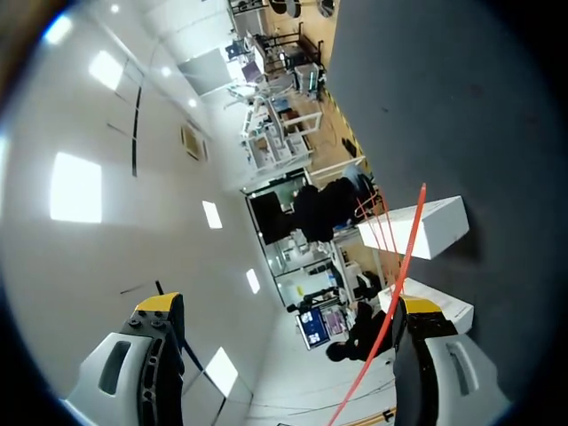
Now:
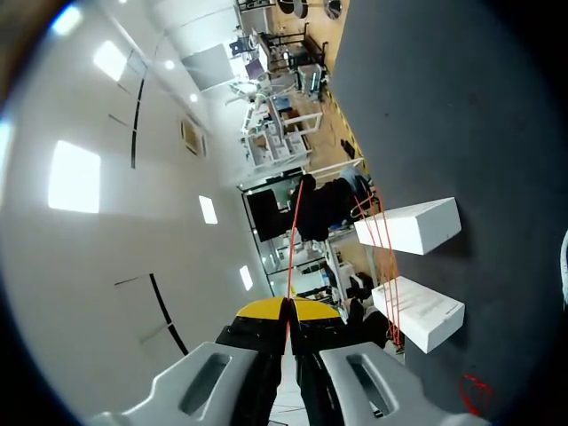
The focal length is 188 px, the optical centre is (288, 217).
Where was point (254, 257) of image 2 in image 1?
[260, 260]
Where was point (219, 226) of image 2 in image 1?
[224, 231]
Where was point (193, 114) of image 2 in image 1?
[193, 120]
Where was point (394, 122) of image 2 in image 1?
[394, 119]
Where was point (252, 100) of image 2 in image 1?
[251, 103]
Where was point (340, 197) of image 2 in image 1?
[343, 196]
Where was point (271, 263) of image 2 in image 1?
[277, 265]
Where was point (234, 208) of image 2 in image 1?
[238, 211]
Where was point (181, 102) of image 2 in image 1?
[180, 108]
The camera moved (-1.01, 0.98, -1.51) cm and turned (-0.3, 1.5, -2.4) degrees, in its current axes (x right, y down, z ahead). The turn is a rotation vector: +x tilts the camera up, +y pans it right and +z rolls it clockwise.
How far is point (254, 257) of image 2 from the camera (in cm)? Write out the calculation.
Same point in image 1: (260, 260)
Lens distortion: small
With the camera's turn undone = (260, 260) rotated by (0.3, -1.5, 2.4) degrees = (253, 258)
Shift in x = 253 - 254 = -1 px, too small to triangulate
Depth ≈ 620.4 cm
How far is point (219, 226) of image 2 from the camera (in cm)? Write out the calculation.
Same point in image 1: (224, 231)
Lens distortion: small
With the camera's turn undone = (224, 231) rotated by (0.3, -1.5, 2.4) degrees = (218, 227)
Shift in x = 218 - 219 = -1 px, too small to triangulate
Depth ≈ 409.4 cm
